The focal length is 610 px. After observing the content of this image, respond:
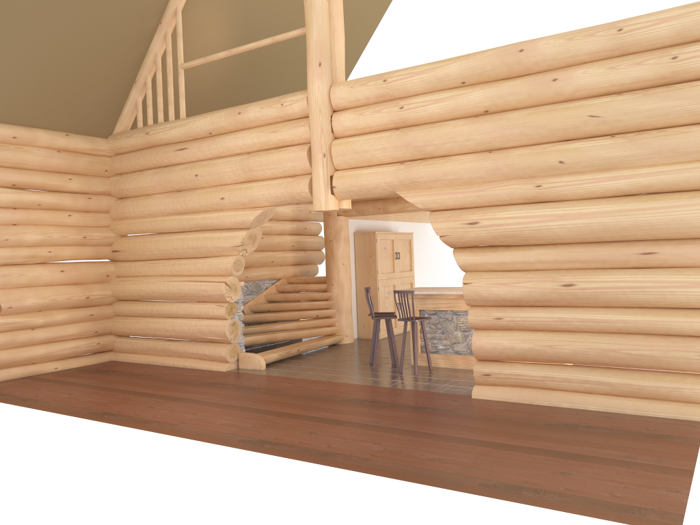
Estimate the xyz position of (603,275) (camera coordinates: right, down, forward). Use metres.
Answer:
(2.95, 0.15, 7.03)

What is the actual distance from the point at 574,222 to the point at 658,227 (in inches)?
34.8

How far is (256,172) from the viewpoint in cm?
992

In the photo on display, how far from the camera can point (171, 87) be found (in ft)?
36.8

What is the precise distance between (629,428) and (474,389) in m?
2.04

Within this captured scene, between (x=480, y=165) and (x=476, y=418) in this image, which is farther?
(x=480, y=165)

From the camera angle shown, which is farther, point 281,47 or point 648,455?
point 281,47

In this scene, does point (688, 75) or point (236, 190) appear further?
point (236, 190)

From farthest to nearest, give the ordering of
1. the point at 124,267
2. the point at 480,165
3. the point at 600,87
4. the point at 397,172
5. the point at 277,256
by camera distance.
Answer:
the point at 277,256 → the point at 124,267 → the point at 397,172 → the point at 480,165 → the point at 600,87

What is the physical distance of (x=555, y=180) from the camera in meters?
7.33

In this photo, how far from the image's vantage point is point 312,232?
14.6 metres

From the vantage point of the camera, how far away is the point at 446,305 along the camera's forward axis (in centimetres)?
992

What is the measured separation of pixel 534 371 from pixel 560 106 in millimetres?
3231

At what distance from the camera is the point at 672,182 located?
21.8ft

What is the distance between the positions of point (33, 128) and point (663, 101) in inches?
393

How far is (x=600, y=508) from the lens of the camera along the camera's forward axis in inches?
173

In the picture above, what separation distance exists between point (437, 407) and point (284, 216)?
7201 mm

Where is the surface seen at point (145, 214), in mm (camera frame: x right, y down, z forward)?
(-3879, -900, 11485)

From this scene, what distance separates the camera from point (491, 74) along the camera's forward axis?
7.78 meters

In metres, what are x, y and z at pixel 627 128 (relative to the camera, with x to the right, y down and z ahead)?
(3.16, -1.53, 6.92)

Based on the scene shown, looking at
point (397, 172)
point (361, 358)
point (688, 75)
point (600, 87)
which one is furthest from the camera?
point (361, 358)

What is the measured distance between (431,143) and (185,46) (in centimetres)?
630

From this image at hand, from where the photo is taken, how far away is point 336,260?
515 inches
